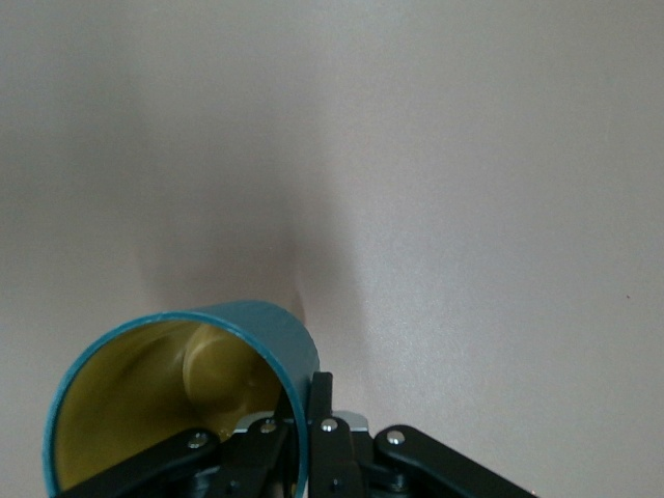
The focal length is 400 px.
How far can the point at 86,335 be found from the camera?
25.8cm

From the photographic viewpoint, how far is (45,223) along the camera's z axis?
259 millimetres

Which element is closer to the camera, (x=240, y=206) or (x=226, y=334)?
(x=226, y=334)

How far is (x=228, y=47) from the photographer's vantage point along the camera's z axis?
260mm

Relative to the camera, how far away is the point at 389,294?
0.842ft

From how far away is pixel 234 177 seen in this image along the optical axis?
0.26m

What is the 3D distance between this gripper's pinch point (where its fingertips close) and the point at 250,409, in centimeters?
5.7

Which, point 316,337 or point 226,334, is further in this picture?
point 316,337

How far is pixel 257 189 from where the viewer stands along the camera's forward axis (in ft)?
0.85

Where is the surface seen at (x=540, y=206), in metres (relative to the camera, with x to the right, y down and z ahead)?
(0.132, -0.028, 0.256)

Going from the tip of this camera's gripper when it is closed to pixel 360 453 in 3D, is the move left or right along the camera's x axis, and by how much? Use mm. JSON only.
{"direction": "right", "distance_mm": 18}

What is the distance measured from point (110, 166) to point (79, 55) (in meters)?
0.08

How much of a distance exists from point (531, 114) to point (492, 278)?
10.9cm

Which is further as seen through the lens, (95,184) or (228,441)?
(95,184)

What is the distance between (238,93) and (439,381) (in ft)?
0.74

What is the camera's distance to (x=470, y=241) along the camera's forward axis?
25.7 cm

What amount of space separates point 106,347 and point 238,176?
0.494ft

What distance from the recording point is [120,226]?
0.849 feet

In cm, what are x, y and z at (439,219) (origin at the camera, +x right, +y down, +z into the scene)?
(6.7, -2.0, 25.7)

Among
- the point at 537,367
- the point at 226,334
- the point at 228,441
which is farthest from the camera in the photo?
the point at 537,367

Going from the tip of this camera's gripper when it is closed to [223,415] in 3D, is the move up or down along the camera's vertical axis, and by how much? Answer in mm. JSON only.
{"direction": "down", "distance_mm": 24}

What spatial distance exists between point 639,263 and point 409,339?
0.512ft

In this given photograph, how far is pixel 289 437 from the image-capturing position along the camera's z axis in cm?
12.1

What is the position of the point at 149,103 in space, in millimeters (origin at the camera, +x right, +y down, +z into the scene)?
(-120, -96, 260)

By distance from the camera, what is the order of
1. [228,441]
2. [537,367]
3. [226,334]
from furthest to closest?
[537,367] > [226,334] > [228,441]

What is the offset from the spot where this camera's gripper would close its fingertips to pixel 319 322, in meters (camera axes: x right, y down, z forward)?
(0.001, -0.014, 0.093)

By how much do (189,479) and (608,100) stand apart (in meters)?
0.31
